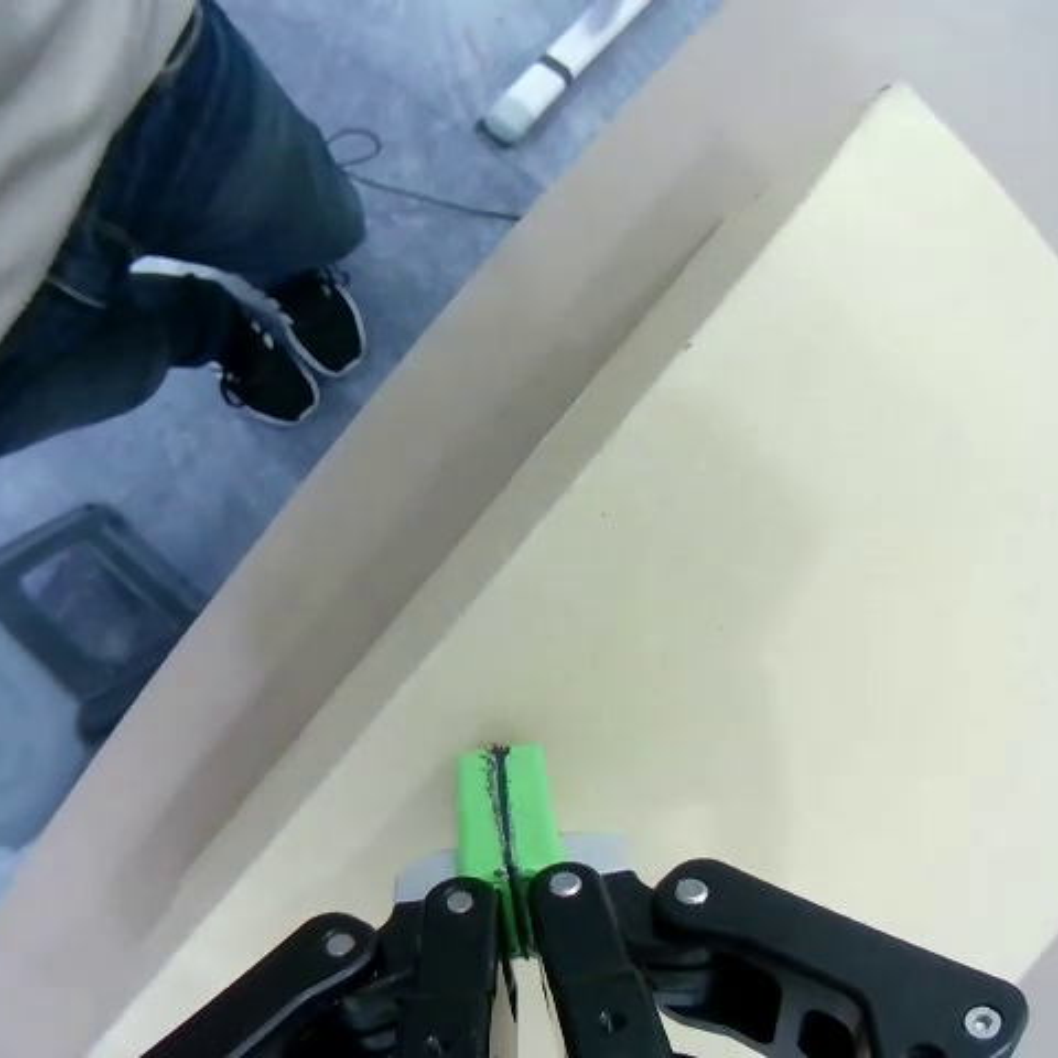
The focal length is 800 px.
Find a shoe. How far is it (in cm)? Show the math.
Position in the image: (320, 318)
Endpoints: (286, 342), (355, 308)
Size in pixels = √((355 − 286)² + (342 − 308)²) = 77 px
Real size ≈ 11.0 cm
Depth = focal length × real size / size in pixels = 800 × 11.0 / 77 = 114.3 cm
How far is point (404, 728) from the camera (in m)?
0.153
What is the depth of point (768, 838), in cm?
16.0
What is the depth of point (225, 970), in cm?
16.0
